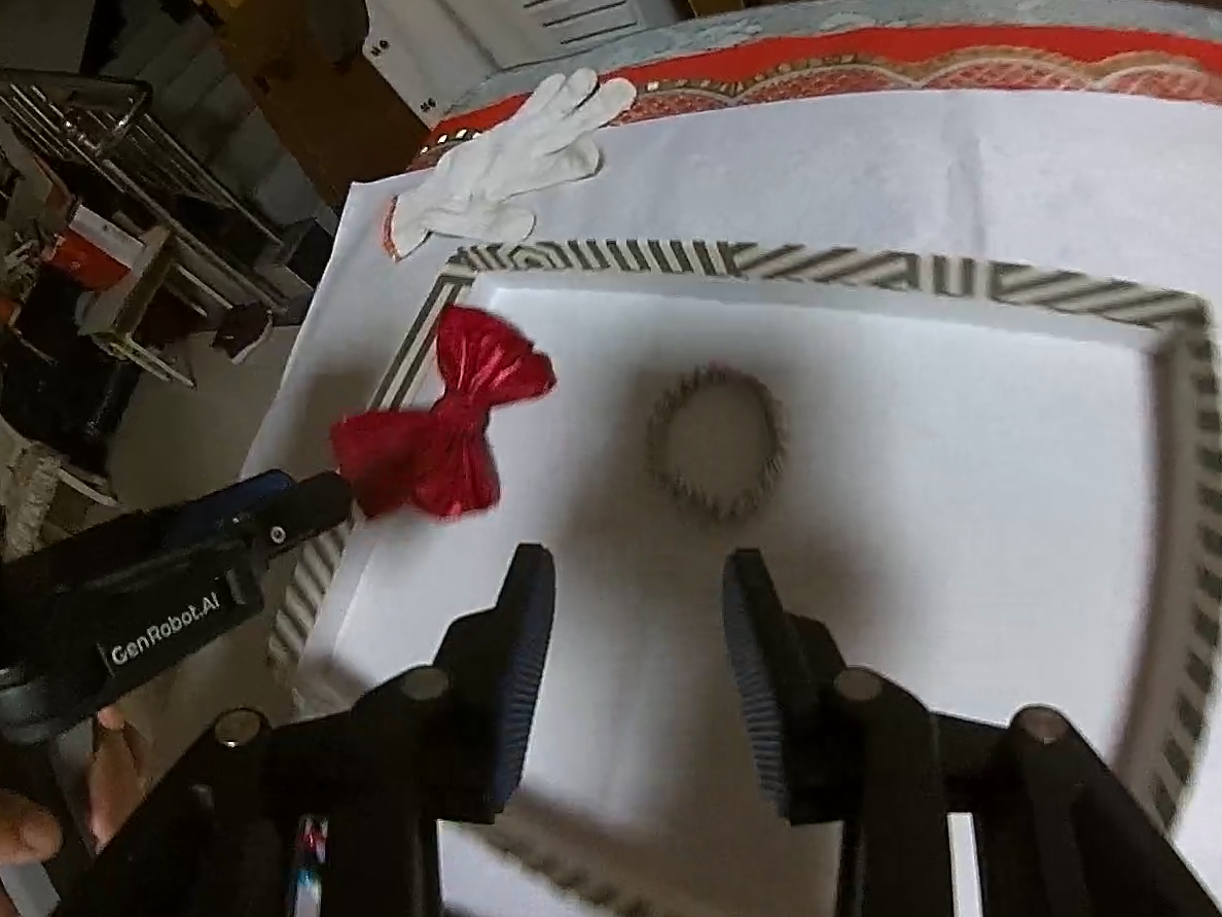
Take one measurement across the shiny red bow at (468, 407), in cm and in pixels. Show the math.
Physical size ≈ 10.9 cm
Edge pixels: (366, 516), (530, 342)
Size in pixels = √((530 − 366)² + (516 − 342)²) = 239 px
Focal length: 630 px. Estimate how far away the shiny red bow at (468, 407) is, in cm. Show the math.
Depth = focal length × physical size ÷ size in pixels = 630 × 10.9 ÷ 239 = 28.7 cm
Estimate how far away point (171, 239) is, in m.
1.878
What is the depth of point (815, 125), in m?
0.301
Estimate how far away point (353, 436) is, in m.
0.257
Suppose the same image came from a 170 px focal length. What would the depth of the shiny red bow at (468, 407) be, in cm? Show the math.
Depth = focal length × physical size ÷ size in pixels = 170 × 10.9 ÷ 239 = 7.8 cm
